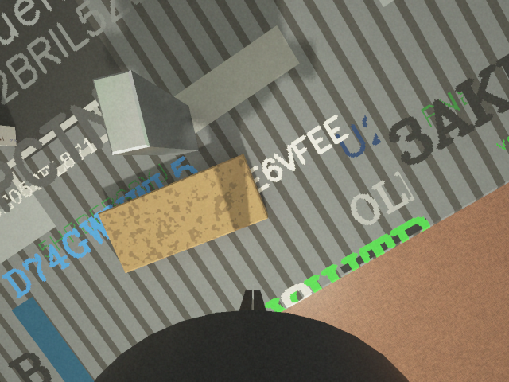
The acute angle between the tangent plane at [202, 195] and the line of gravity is 90 degrees.
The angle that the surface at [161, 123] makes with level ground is 90 degrees.
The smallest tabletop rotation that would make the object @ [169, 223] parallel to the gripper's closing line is 22 degrees.
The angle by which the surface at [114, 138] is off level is 0 degrees.
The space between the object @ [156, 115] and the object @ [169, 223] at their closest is 1.1 cm.
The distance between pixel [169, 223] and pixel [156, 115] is 6.7 cm.
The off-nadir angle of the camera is 7 degrees.
